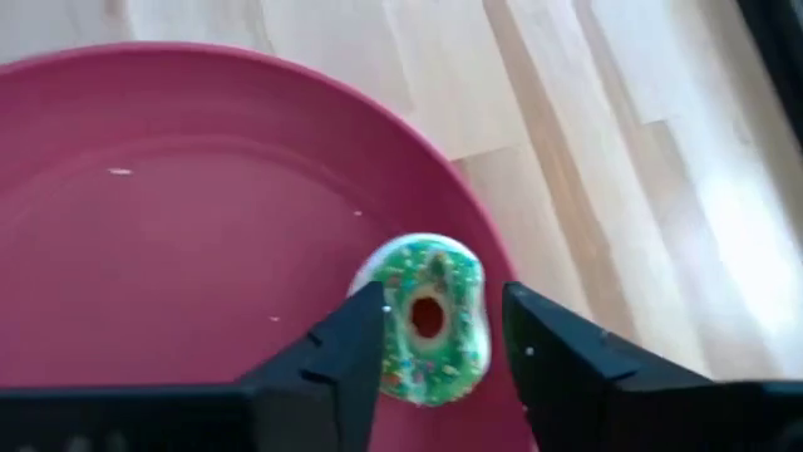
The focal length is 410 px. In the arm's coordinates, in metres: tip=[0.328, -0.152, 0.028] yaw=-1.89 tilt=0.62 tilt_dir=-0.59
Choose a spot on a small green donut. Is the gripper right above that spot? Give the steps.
Small green donut: at (427, 315)
Where the gripper would land: (441, 296)
Gap right in the picture: about -0.003 m
Gap up in the picture: about -0.005 m
Picture right, in the arm's axes = (cos(yaw), sin(yaw)) = (cos(-1.89), sin(-1.89)) = (-0.314, -0.949)
Picture up, in the arm's axes = (-sin(yaw), cos(yaw)) = (0.949, -0.314)
Move = gap right * picture right + gap up * picture up = -0.003 * (-0.314, -0.949) + (-0.005) * (0.949, -0.314) = (-0.004, 0.004) m
Target = tip + move = (0.328, -0.152) + (-0.004, 0.004) = (0.324, -0.148) m
Distance to move = sqrt((-0.004)^2 + 0.004^2) = 0.006 m
Lined up (within 0.02 m)? 0.006 < 0.02, so yes
